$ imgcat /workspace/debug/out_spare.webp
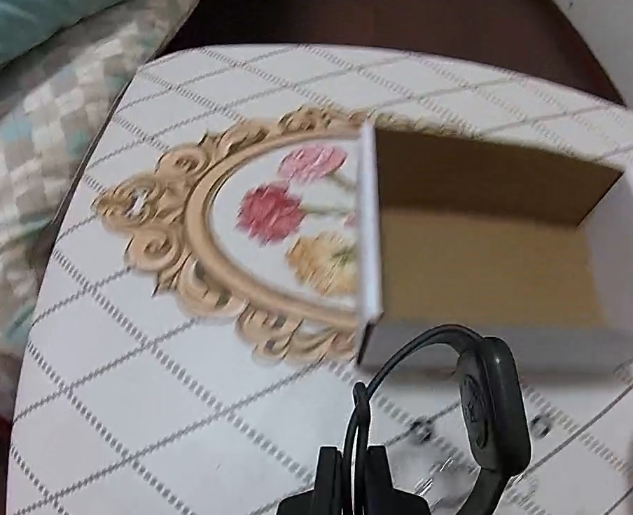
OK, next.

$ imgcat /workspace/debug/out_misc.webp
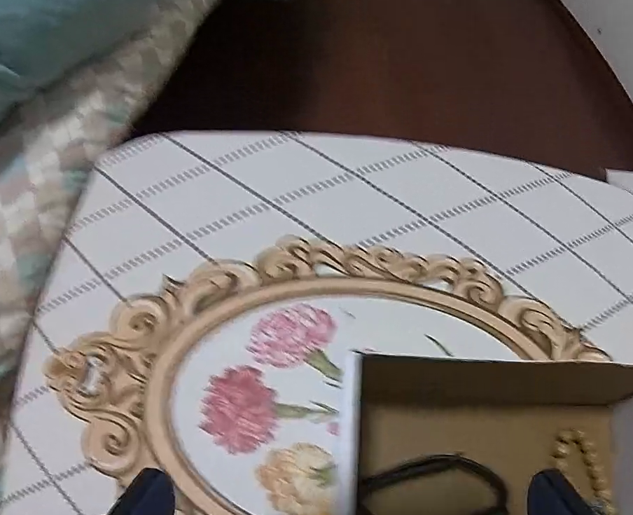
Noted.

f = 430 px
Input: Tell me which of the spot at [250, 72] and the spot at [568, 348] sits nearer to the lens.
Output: The spot at [568, 348]
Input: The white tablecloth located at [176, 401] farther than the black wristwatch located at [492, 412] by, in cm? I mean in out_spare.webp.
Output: 12.4 cm
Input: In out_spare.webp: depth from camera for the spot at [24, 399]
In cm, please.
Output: 21.9 cm
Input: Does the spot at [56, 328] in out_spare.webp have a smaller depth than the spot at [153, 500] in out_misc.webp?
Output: No
